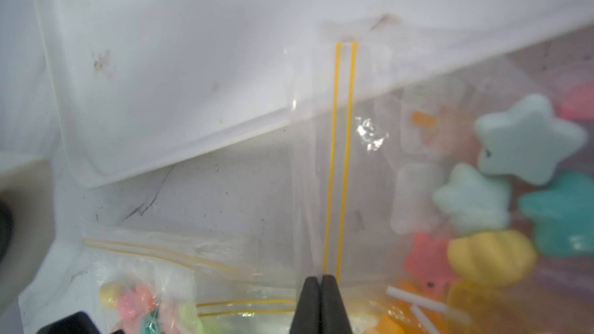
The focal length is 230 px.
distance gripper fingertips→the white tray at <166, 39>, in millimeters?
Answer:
approximately 166 mm
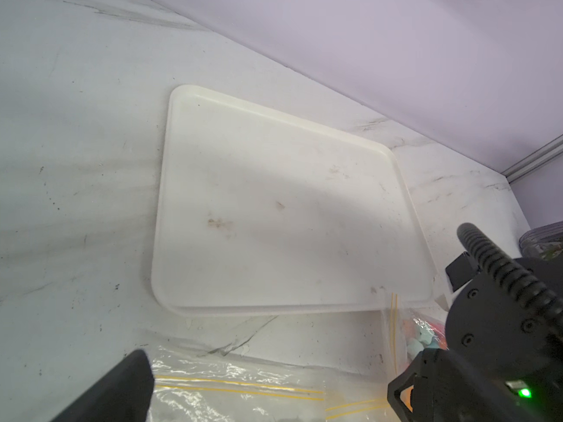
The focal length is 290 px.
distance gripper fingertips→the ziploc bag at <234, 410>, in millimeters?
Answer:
approximately 178 mm
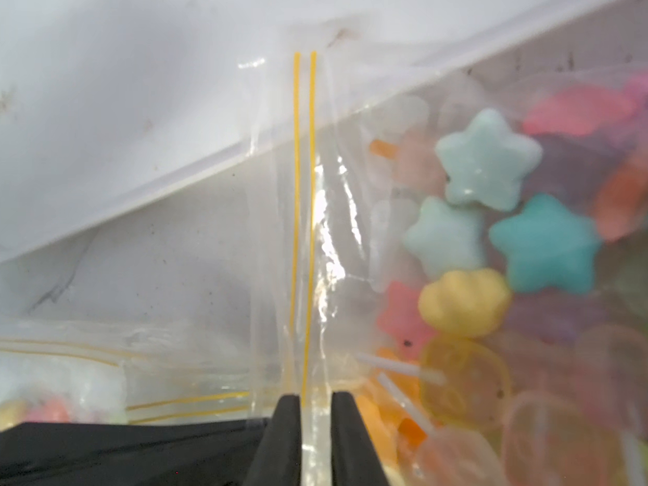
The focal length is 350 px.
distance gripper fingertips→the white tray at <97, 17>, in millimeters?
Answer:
approximately 193 mm
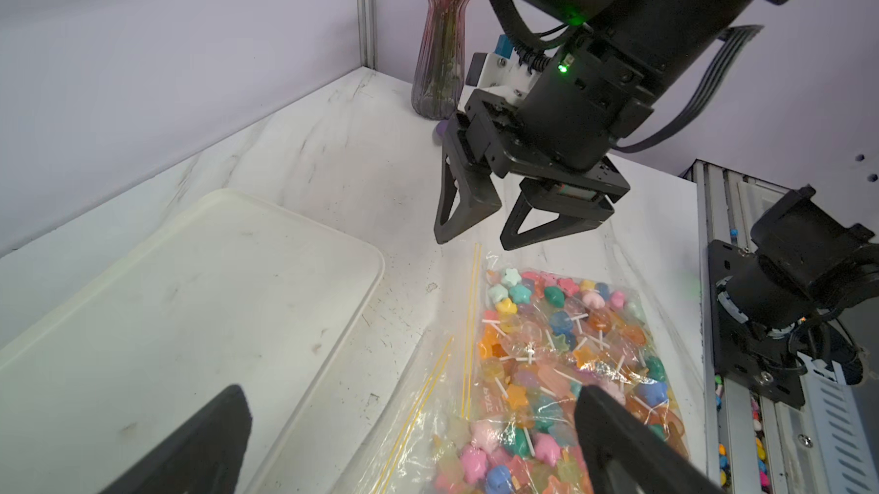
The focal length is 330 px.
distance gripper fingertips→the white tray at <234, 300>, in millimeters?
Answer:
approximately 322 mm
